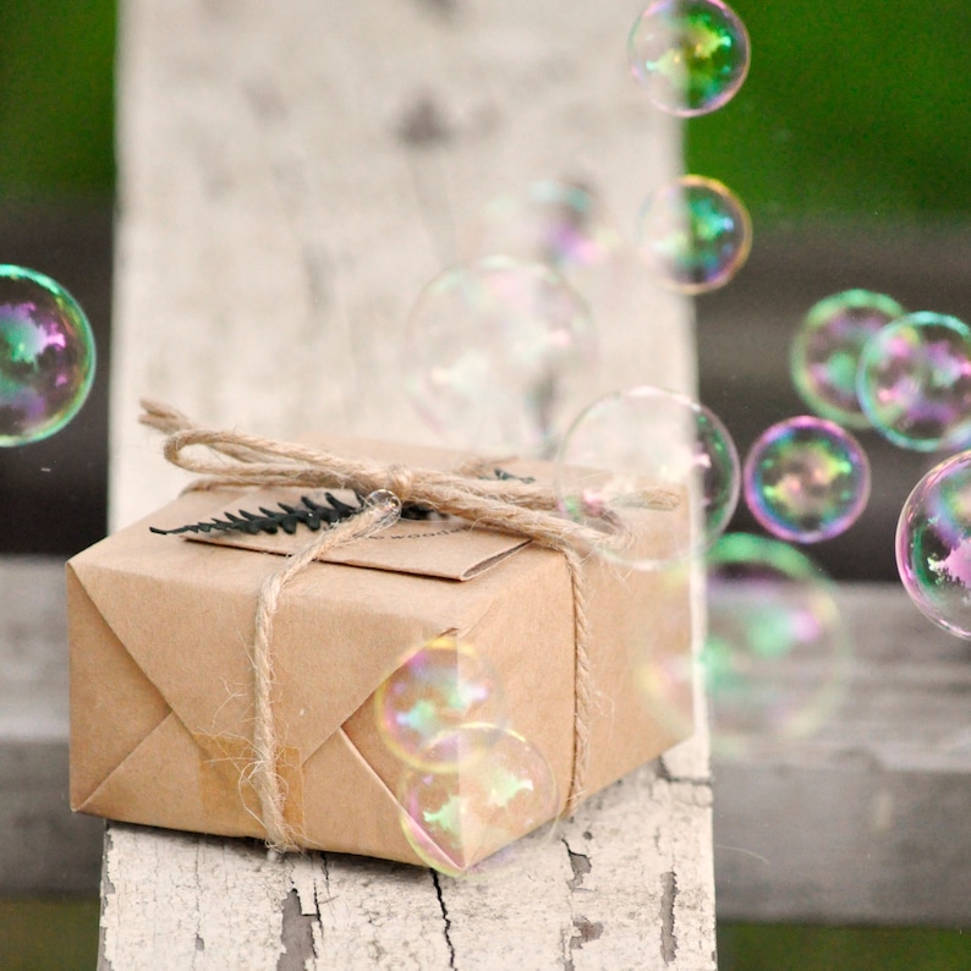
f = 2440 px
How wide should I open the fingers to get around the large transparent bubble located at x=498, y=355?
5.9 cm

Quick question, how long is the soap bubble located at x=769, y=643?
5.7 cm

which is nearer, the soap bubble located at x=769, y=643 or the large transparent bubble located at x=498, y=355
The soap bubble

